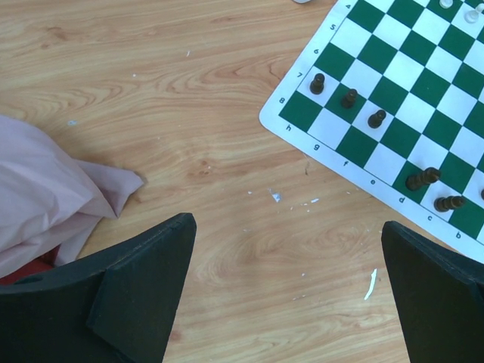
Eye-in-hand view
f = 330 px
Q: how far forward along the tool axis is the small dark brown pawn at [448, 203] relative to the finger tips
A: 124 millimeters
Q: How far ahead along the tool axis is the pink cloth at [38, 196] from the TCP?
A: 63 millimeters
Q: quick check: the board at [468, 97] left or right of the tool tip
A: Right
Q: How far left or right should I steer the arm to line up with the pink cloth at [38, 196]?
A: 186 millimeters to the left
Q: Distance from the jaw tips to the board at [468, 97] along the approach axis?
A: 251 millimeters
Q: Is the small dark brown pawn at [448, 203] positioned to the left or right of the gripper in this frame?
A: Right
